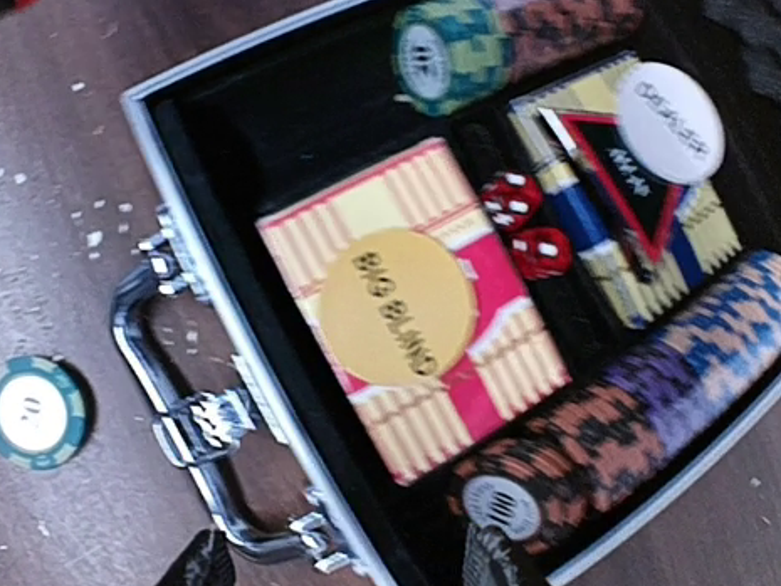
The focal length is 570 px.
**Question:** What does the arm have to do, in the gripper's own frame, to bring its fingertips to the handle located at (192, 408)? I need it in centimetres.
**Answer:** left by 4.7, down by 2.1, forward by 6.7

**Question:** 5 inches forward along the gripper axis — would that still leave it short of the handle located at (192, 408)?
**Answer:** Nope

